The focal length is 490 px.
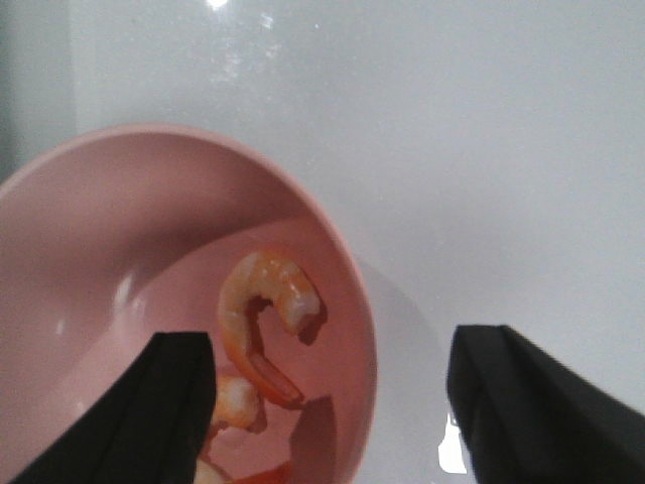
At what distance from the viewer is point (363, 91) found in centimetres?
19.4

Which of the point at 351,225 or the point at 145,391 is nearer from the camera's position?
the point at 145,391

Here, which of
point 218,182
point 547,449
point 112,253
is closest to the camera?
point 547,449

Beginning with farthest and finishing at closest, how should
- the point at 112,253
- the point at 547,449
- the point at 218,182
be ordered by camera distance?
the point at 112,253 → the point at 218,182 → the point at 547,449

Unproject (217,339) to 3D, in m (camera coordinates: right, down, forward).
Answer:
(-0.040, 0.043, 0.195)

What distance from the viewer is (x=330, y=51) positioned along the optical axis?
0.641 ft

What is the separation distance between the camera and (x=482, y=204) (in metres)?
0.187

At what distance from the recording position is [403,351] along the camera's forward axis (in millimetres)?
189

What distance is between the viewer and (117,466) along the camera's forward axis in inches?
2.74

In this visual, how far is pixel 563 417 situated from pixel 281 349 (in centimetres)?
12.0

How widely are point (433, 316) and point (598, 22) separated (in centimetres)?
12.3

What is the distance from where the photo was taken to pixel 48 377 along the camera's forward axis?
18.1 cm

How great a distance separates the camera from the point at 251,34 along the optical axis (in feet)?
0.650

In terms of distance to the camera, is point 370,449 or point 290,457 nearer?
point 290,457

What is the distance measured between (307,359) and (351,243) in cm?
4.7

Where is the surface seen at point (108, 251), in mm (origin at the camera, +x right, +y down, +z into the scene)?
(-78, 8, 184)

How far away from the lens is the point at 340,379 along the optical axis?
0.531ft

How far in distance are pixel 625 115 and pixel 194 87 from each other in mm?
162

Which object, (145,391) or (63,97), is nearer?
(145,391)

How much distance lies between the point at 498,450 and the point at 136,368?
64mm

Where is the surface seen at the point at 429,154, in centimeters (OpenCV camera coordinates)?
(4.2, -2.9, 19.0)

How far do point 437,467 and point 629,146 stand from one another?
0.446 feet

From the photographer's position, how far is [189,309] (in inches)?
7.78
